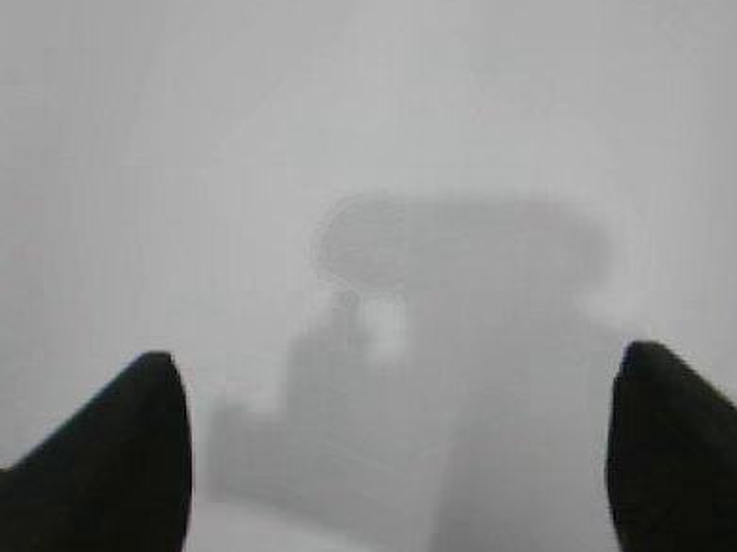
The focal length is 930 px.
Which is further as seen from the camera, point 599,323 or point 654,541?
point 599,323

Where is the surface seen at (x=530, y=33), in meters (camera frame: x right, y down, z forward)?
(0.046, -0.069, 0.258)

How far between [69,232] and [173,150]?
3.6 centimetres

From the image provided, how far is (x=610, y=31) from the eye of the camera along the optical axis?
25.5cm

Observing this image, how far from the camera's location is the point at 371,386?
0.242 m

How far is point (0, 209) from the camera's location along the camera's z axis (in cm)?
26.9

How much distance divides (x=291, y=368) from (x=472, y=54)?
0.101 m

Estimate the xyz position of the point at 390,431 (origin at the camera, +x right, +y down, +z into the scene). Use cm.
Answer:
(0.6, 3.9, 23.9)

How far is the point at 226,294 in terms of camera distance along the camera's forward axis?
0.831 ft

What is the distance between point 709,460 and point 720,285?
15.8 cm

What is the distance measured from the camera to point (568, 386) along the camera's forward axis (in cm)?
23.5

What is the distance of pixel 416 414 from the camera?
0.239 metres

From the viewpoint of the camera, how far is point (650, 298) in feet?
0.779

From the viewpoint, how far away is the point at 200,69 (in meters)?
0.269

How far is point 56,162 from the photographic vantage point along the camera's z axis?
269mm

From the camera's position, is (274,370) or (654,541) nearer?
(654,541)

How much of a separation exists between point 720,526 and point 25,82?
0.803 ft

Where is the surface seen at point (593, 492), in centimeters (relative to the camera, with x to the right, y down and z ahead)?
(5.5, 5.3, 22.9)

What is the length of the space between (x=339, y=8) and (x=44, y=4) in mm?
89

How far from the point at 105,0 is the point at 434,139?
0.356 ft

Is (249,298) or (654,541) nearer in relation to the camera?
(654,541)
